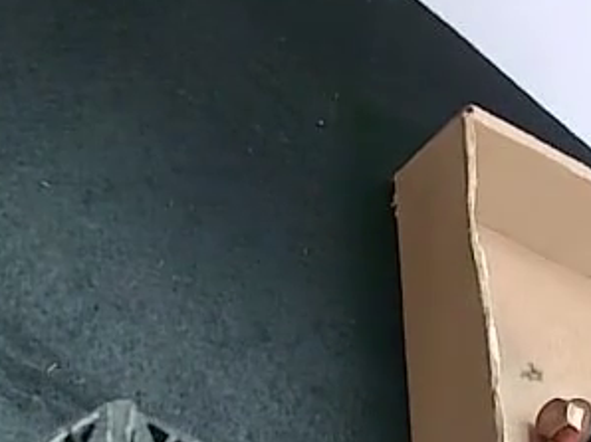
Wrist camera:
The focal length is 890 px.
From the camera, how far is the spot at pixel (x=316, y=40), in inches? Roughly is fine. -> Roughly 18 inches
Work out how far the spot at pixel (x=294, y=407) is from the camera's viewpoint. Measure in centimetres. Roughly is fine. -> Roughly 28 centimetres
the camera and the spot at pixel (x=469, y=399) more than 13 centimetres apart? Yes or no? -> Yes
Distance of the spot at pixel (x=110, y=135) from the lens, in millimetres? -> Roughly 322 millimetres
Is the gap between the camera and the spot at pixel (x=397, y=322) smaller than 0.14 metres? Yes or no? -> No
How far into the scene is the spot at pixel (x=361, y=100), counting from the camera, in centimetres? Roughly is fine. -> Roughly 44 centimetres
